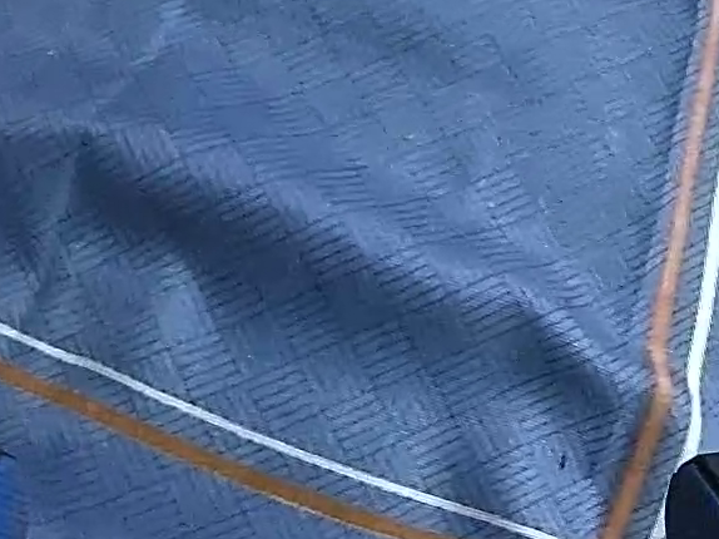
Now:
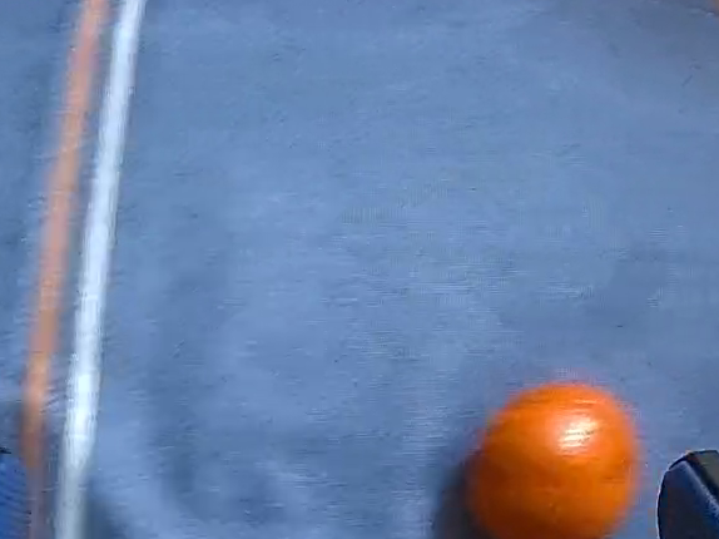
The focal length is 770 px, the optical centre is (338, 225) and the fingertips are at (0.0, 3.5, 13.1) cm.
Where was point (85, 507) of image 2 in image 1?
[679, 502]
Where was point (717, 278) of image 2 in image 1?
out of view
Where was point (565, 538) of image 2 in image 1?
out of view
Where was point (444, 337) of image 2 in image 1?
out of view
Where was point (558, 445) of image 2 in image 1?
out of view
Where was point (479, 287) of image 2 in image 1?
out of view
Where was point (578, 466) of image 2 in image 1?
out of view
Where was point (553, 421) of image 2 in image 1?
out of view
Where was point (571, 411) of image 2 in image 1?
out of view
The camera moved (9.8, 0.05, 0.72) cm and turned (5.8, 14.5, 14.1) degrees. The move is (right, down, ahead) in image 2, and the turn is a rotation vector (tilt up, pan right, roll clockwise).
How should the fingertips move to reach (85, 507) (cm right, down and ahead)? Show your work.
Match in image 1: (679, 502)
Lens distortion: too large to triangulate
Depth ≈ 14.2 cm
Right of the camera ≈ -5.1 cm
Down from the camera ≈ 5.7 cm
Offset = (right, down, depth) − fingertips = (-5.1, 5.7, 14.2) − (0.0, 3.5, 13.1) = (-5.1, 2.2, 1.1) cm
Between the fingers? no
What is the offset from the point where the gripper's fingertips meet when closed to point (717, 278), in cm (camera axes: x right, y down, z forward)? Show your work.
Match in image 1: out of view, so can't triangulate
Depth ≈ 19.2 cm
Right of the camera ≈ 10.3 cm
Down from the camera ≈ 1.5 cm
Offset = (right, down, depth) − fingertips = (10.3, 1.5, 19.2) − (0.0, 3.5, 13.1) = (10.3, -2.0, 6.1) cm
Between the fingers? no
